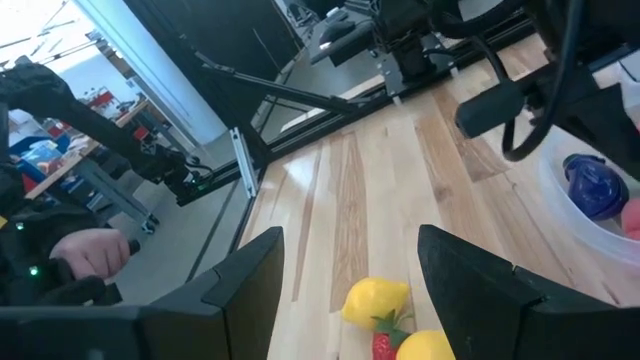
Give me the width of the yellow toy lemon at pixel 376,296, please. I need it in mm.
about 46 millimetres
depth from camera for the red toy strawberry
I need it in mm.
about 254 millimetres
